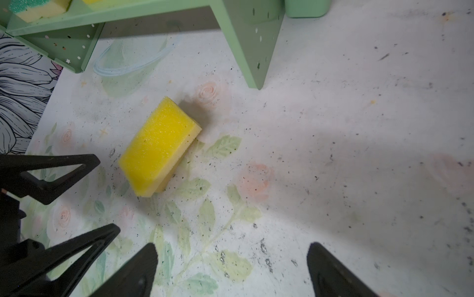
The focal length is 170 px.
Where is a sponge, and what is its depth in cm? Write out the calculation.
Pixel: (158, 145)
Edges: (132, 188), (183, 111)
Span in the image = sqrt((183 - 132)**2 + (188 - 111)**2) = 92 px
Actual span ~ 11.5 cm
Distance from the camera = focal length * actual span / span in the image = 170 * 11.5 / 92 = 21.2 cm
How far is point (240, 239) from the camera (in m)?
0.20
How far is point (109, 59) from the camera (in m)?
0.40
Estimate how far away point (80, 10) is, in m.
0.20
